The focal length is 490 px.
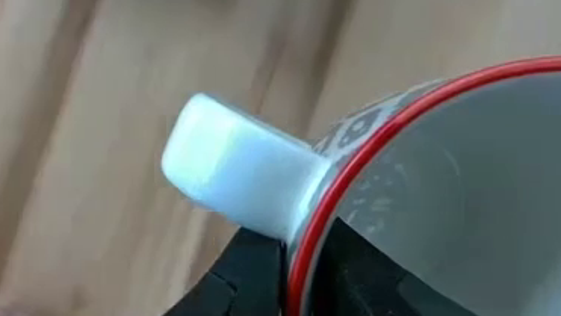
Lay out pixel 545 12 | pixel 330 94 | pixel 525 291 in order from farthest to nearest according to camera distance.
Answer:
1. pixel 545 12
2. pixel 330 94
3. pixel 525 291

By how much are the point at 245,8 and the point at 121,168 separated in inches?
4.24

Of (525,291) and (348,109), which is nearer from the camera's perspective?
(525,291)

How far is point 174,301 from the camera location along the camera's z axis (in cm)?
26.1

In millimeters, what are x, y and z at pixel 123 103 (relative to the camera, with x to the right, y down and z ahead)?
(-82, -28, 250)

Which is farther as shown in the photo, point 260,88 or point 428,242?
point 260,88

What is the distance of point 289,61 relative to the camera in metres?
0.269

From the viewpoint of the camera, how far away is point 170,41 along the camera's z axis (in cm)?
25.3

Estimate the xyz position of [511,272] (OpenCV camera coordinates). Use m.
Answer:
(0.058, 0.029, 0.127)

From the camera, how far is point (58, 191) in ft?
0.802

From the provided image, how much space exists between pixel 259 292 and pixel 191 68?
0.671ft

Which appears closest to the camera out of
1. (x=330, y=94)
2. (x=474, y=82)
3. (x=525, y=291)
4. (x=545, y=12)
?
(x=474, y=82)

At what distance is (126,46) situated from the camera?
0.248 metres

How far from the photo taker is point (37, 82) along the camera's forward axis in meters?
0.239

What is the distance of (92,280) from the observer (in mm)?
251

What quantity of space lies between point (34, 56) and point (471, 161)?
0.213 metres

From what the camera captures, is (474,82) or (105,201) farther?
(105,201)

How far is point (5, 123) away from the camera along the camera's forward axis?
237 mm

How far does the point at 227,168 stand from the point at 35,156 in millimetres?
193

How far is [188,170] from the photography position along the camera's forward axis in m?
0.088

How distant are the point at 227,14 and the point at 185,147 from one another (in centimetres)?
18.7

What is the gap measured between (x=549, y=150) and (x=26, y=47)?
231mm

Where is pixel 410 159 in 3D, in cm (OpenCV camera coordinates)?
(3.2, 0.0, 12.4)
